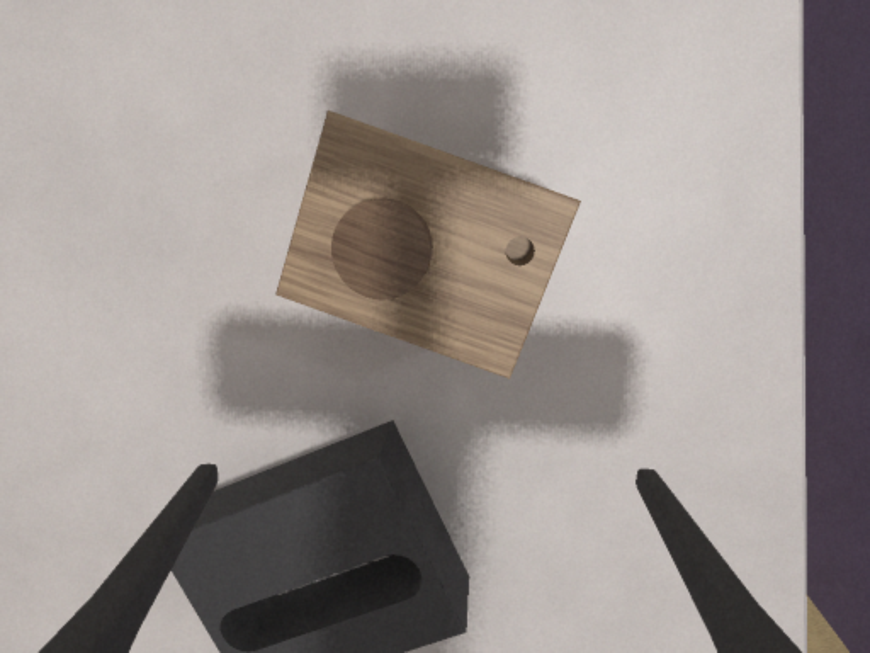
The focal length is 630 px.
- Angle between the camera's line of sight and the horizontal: 75 deg
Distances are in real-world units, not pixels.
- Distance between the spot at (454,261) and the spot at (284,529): 12.7 centimetres
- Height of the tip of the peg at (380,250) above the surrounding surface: 0.7 centimetres
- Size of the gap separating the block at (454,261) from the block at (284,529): 5.4 centimetres
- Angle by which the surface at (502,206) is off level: 0 deg
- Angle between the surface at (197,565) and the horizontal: 0 deg
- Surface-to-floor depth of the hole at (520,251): 1.0 centimetres
